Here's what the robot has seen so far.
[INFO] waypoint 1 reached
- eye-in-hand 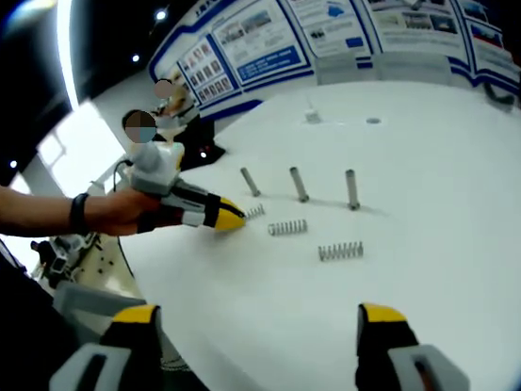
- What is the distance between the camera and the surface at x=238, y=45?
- Its depth is about 2103 mm.
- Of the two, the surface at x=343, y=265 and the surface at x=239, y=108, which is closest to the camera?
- The nearer one is the surface at x=343, y=265.
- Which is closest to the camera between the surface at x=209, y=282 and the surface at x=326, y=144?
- Looks like the surface at x=209, y=282.
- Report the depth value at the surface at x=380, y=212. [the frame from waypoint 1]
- It's about 221 mm away.
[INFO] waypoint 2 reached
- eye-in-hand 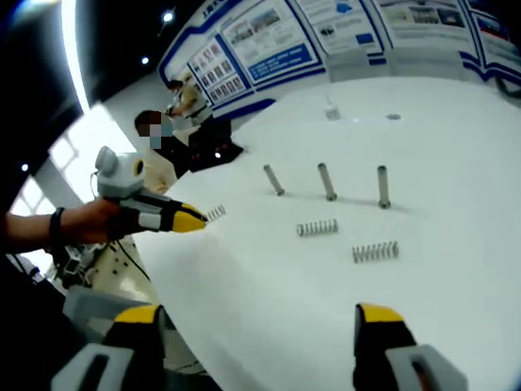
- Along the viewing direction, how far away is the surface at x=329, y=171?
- 328 mm, roughly.
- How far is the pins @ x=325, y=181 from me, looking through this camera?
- I'd say 258 mm.
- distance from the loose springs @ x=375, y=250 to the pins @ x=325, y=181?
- 117 mm
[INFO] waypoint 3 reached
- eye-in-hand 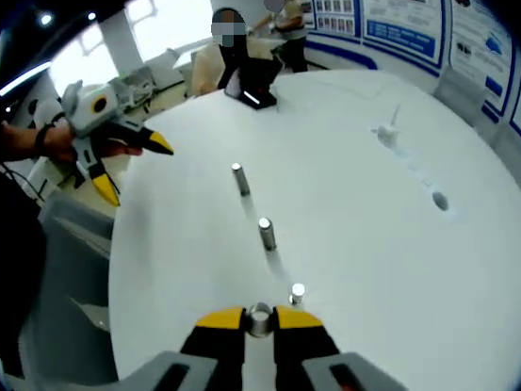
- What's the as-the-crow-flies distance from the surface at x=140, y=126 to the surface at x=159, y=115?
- ~461 mm
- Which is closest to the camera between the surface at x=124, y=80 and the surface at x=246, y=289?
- The surface at x=246, y=289, I think.
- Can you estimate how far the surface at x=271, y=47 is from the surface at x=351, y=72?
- 1293 mm
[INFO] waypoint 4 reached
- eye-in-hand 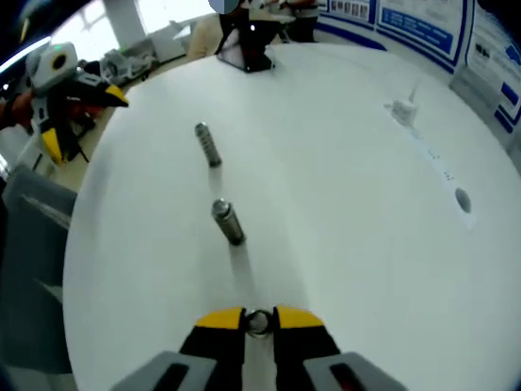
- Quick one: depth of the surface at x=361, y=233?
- The depth is 166 mm.
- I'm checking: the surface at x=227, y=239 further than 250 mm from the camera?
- nope
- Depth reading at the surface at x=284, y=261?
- It's about 160 mm away.
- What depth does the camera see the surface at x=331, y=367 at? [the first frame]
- The surface at x=331, y=367 sits about 113 mm away.
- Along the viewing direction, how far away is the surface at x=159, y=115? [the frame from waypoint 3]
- Maybe 625 mm.
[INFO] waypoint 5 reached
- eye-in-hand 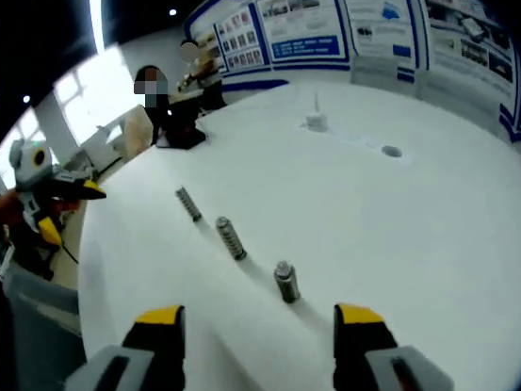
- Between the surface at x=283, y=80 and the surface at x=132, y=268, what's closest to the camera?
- Going with the surface at x=132, y=268.
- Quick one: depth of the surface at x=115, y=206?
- I'd say 380 mm.
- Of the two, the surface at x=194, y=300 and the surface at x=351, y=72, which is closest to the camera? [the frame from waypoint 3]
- Going with the surface at x=194, y=300.
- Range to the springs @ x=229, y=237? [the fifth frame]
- Estimated at 183 mm.
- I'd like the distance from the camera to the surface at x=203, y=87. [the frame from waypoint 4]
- It's roughly 372 mm from the lens.
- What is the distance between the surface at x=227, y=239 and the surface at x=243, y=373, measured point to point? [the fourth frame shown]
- Roughly 118 mm in a straight line.
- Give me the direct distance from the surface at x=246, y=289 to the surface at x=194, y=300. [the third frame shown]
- It's about 69 mm.
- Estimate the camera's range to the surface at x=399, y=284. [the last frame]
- It's 140 mm away.
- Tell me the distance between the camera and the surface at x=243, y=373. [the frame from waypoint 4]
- The surface at x=243, y=373 sits about 108 mm away.
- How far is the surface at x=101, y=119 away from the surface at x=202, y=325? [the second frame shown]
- It's about 4681 mm.
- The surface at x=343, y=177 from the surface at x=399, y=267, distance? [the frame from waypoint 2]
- That's roughly 176 mm.
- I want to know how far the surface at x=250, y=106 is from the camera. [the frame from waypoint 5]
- Estimated at 681 mm.
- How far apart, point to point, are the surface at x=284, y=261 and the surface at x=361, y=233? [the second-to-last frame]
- approx 79 mm
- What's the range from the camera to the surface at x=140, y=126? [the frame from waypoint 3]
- I'd say 253 mm.
